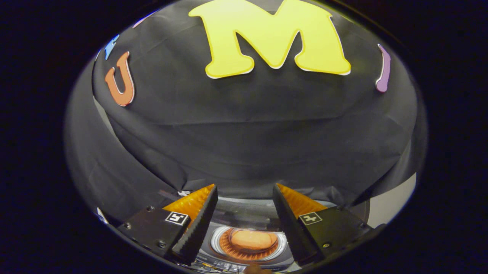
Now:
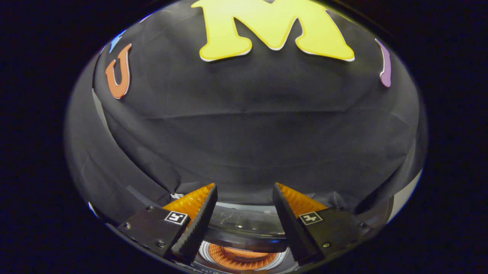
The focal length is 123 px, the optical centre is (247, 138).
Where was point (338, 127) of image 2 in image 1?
[332, 132]
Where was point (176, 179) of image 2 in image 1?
[183, 177]
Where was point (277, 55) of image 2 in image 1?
[277, 72]
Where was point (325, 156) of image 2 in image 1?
[320, 156]
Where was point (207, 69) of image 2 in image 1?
[213, 83]
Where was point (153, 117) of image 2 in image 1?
[160, 124]
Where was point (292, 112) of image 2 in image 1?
[290, 120]
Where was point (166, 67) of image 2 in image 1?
[171, 79]
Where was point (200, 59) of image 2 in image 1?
[207, 76]
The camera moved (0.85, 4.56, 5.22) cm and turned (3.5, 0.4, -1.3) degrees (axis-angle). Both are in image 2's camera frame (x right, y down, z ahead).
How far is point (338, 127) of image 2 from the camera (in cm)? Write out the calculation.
In image 1: (332, 132)
Lens distortion: too large to triangulate
Estimated depth ≈ 32.5 cm
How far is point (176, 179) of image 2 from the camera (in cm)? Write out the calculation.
In image 1: (183, 177)
Lens distortion: too large to triangulate
Estimated depth ≈ 82.0 cm
